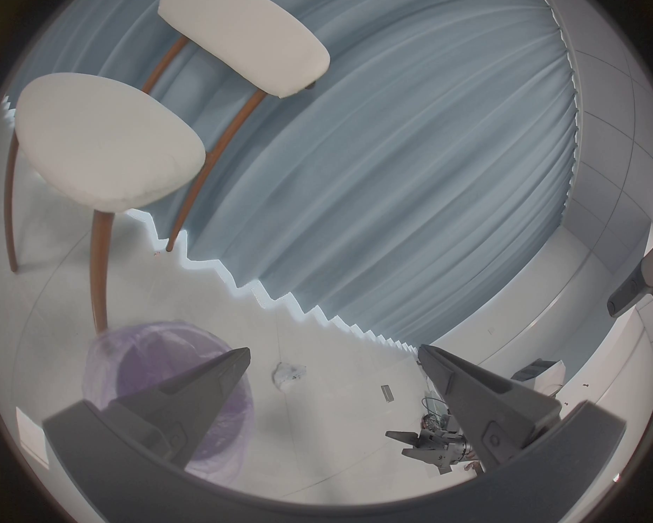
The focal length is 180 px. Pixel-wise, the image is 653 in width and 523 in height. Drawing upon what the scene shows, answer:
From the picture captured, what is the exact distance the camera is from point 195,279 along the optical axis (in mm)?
581

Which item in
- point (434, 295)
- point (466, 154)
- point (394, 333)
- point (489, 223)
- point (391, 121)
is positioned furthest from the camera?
point (394, 333)

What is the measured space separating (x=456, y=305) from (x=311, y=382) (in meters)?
1.527

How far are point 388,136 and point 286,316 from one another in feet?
2.721

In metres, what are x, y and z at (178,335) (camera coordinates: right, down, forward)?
(-0.242, 0.120, 0.236)

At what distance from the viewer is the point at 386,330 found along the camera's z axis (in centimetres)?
138.7

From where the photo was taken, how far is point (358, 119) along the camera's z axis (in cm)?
47.1

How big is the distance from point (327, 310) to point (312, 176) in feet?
2.403

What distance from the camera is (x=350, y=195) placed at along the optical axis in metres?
0.637

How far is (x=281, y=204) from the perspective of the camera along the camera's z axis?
0.581m

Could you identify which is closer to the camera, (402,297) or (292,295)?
(292,295)

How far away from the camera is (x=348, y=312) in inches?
42.36

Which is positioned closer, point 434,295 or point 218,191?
point 218,191

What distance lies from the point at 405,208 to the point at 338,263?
0.378 metres

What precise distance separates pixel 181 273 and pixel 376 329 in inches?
50.19

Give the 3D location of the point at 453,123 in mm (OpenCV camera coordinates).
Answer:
(465, -507, 481)

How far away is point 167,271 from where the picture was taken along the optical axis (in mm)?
503

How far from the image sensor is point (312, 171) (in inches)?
21.09

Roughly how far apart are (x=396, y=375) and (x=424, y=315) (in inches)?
21.58

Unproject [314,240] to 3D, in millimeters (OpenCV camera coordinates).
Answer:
(-45, -79, 697)

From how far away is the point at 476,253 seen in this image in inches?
39.75

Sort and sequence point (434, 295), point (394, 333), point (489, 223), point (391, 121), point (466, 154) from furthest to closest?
point (394, 333)
point (434, 295)
point (489, 223)
point (466, 154)
point (391, 121)

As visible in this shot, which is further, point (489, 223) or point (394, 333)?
point (394, 333)
